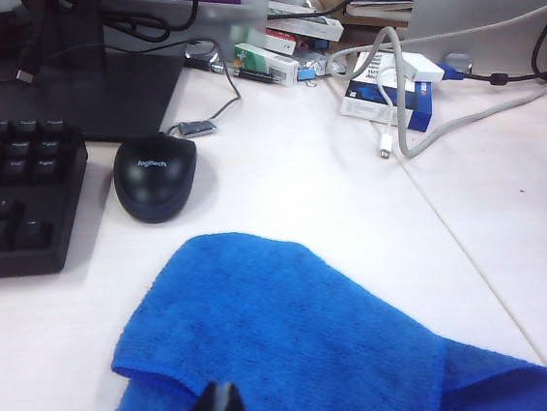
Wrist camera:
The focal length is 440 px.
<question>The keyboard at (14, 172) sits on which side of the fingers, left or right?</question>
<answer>left</answer>
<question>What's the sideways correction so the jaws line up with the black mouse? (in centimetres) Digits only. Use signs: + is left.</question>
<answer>+7.4</answer>
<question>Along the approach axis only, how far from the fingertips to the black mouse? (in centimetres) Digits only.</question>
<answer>23.3</answer>
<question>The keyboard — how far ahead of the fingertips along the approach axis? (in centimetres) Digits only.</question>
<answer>20.6</answer>
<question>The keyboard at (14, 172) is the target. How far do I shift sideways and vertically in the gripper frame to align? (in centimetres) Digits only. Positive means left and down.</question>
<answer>(+16.0, +4.0)</answer>
